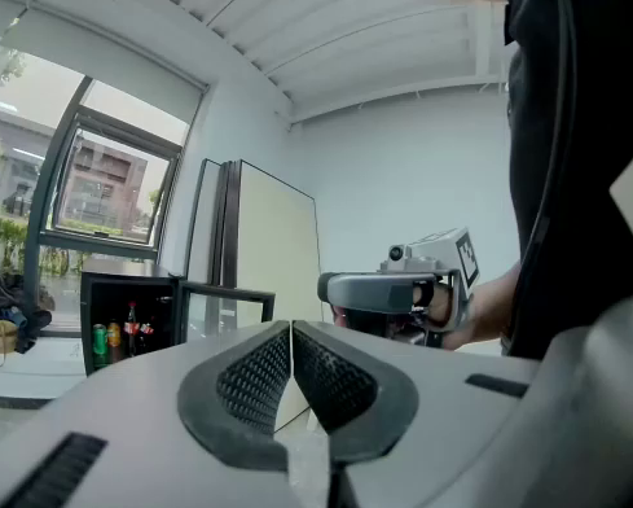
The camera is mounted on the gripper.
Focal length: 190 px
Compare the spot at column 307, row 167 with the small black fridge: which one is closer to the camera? The small black fridge.
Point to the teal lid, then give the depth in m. I don't see the teal lid anywhere in the frame.
